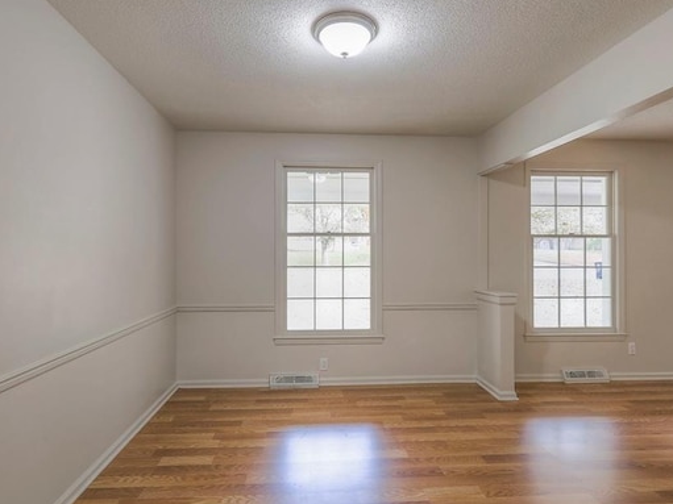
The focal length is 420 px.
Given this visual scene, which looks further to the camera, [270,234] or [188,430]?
[270,234]

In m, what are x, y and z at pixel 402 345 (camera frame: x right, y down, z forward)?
(0.69, 0.98, 4.35)

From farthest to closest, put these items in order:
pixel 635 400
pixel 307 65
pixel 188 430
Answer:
pixel 635 400, pixel 188 430, pixel 307 65

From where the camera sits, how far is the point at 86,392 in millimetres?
2375

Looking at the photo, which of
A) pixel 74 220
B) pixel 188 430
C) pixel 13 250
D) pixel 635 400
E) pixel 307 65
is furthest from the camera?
pixel 635 400

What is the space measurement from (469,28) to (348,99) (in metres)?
1.23

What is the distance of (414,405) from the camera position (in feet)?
12.1

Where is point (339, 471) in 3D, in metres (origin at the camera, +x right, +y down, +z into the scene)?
(0.02, 1.34, 2.54)

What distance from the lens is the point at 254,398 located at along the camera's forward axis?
12.7ft

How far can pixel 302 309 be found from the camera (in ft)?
14.1

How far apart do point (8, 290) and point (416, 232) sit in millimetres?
3482

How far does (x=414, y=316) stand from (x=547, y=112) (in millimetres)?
2261

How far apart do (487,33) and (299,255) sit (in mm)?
2668

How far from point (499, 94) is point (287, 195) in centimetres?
216

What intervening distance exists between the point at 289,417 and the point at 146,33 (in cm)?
287

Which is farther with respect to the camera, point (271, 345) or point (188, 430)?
point (271, 345)

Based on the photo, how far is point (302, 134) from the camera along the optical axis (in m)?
4.25

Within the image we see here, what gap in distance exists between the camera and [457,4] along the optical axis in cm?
199

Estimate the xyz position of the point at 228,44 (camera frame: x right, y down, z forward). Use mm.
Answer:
(-622, -1196, 2370)

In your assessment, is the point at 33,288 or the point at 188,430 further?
the point at 188,430

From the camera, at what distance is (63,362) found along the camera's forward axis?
2115 mm

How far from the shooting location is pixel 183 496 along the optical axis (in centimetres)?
227

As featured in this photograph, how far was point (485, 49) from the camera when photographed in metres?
2.46
